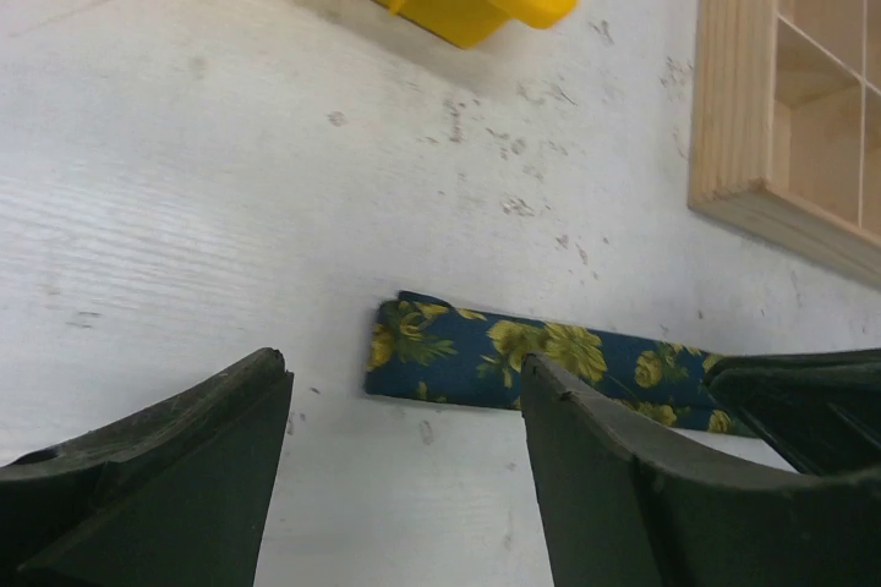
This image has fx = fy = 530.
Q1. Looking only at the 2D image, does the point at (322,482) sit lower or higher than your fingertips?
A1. In the 2D image, the point at (322,482) appears lower than the fingertips.

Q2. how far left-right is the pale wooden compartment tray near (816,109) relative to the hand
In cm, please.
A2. Something like 29.6 cm to the right.

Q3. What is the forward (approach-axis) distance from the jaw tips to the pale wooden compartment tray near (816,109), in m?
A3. Approx. 0.276 m.

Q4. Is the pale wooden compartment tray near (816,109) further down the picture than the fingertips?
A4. No.

